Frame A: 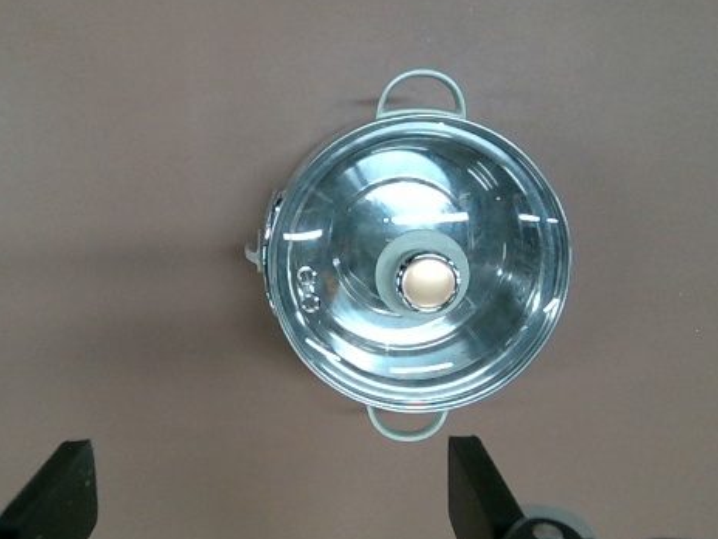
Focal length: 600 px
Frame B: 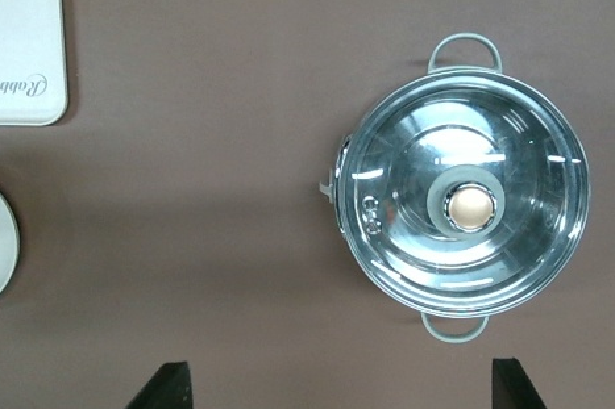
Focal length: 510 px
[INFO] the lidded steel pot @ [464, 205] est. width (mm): 241
